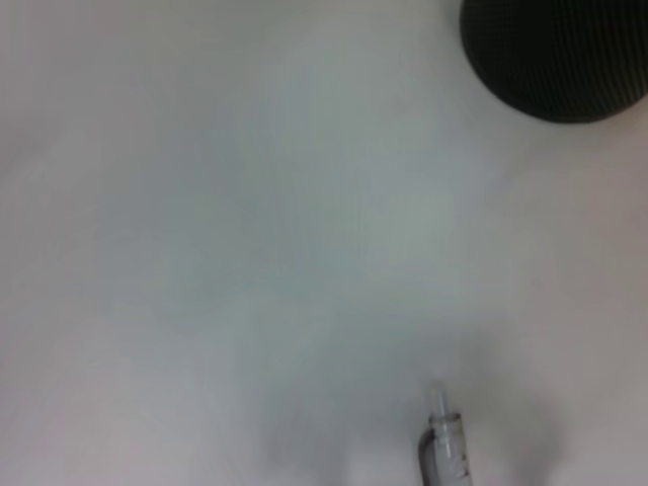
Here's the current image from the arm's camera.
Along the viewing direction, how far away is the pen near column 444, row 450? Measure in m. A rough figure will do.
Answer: 0.21
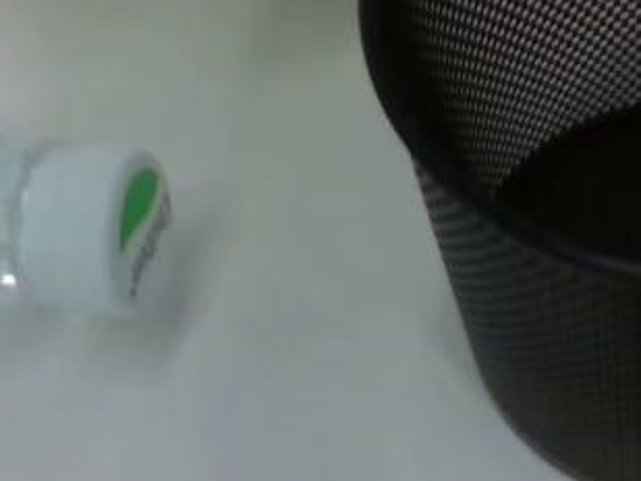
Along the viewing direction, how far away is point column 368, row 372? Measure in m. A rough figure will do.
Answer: 0.25
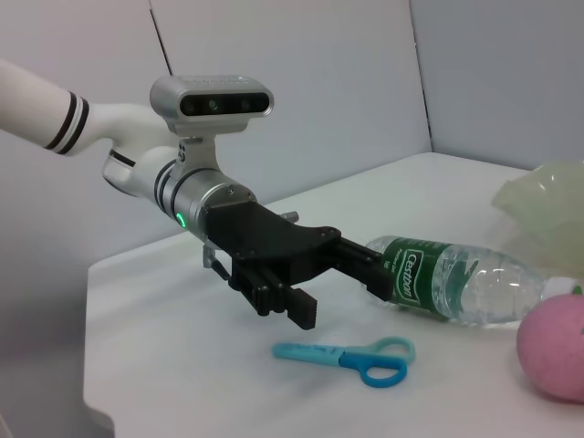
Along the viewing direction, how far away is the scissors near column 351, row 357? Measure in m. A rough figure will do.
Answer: 0.43
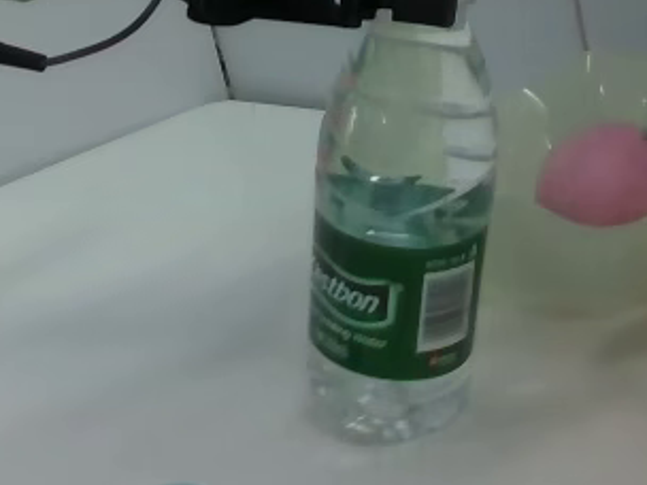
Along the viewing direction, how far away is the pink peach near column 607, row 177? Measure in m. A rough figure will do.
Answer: 0.53
